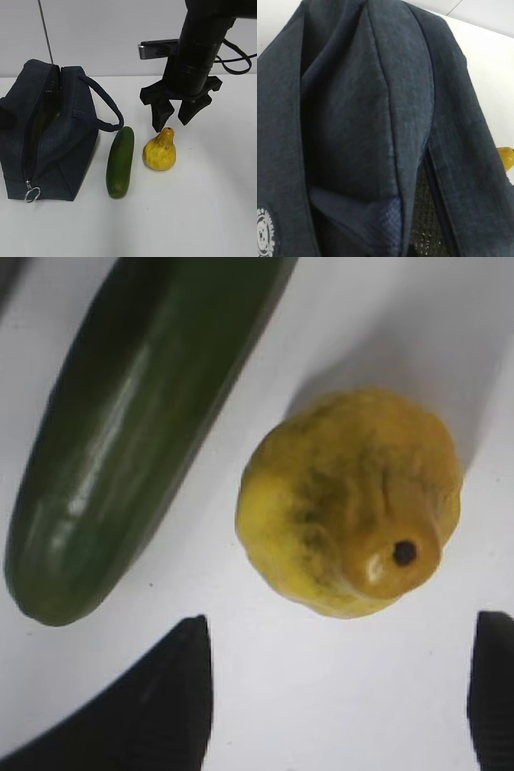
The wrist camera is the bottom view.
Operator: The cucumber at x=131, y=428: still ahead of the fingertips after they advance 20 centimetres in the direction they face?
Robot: No.
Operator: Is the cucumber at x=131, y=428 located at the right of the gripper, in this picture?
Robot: No.
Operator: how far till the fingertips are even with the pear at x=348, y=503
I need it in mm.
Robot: Approx. 47 millimetres.
